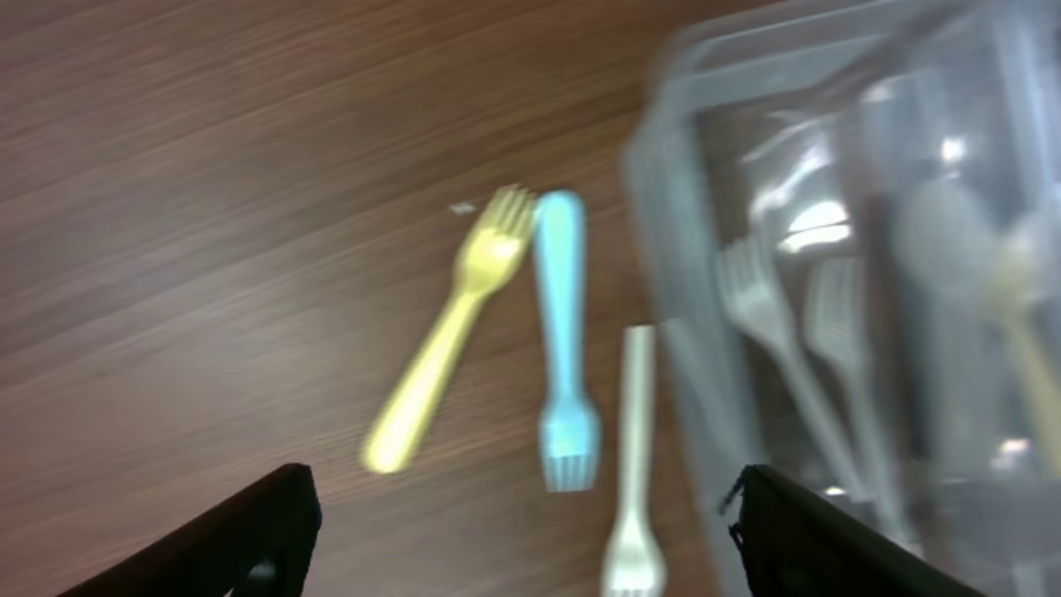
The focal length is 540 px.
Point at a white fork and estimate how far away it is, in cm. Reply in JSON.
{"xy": [753, 297], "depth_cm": 29.0}
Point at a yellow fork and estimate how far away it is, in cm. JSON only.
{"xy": [499, 237], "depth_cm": 27.6}
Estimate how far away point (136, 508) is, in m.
0.276
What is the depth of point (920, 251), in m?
0.294
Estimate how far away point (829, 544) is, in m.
0.067
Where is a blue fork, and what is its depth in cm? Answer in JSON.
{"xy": [569, 430], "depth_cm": 28.4}
